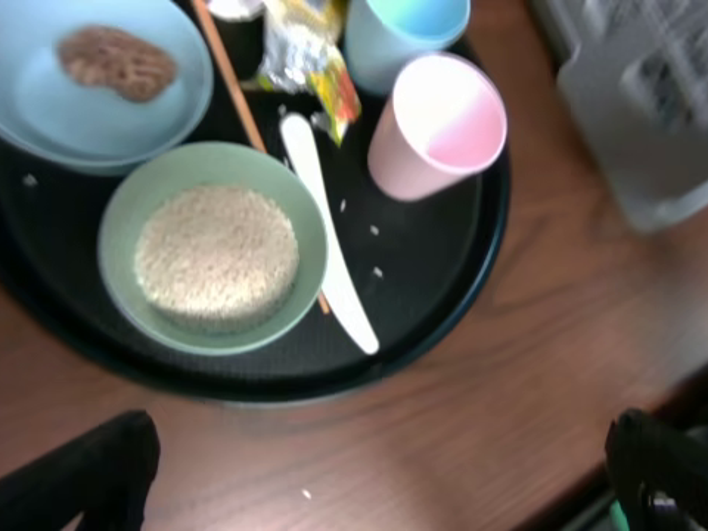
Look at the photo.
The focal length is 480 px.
estimated 3D distance, point (335,210) to point (334,295):
6.2 cm
depth reading for point (344,233):
34.3 cm
camera range to point (334,295):
32.9 cm
viewer distance to point (384,52):
30.7 cm
point (384,52) / point (344,233) distance:
12.3 cm
Euclidean point (326,158)–point (505,366):
20.7 cm
